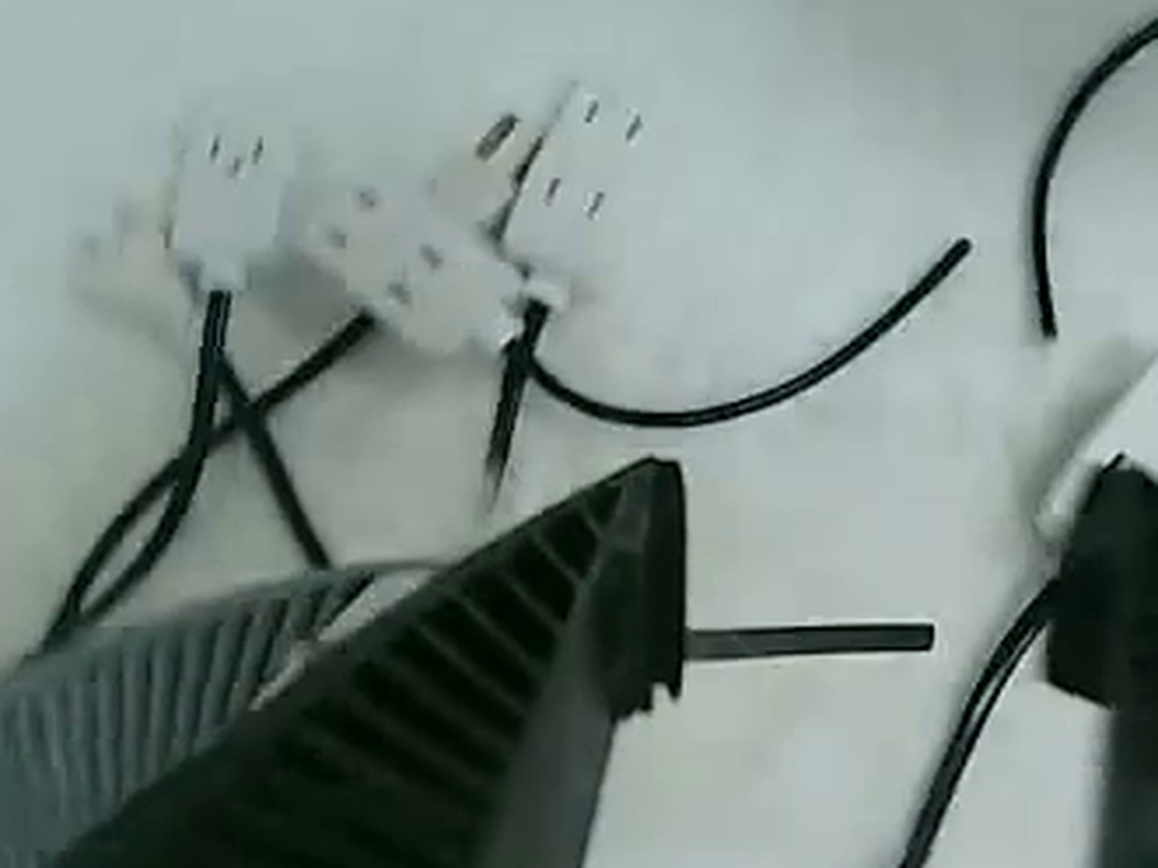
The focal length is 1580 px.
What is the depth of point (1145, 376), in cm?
35.9
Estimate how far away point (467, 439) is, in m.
0.39
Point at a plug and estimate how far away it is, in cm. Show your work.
Position in the image: (236, 166)
Edges: (171, 192), (281, 217)
Span in the image = sqrt((281 - 171)**2 + (217 - 192)**2) = 113 px
Actual span ~ 3.2 cm
Depth = focal length * actual span / span in the image = 1580 * 3.2 / 113 = 44.7 cm
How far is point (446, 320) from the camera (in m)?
0.38
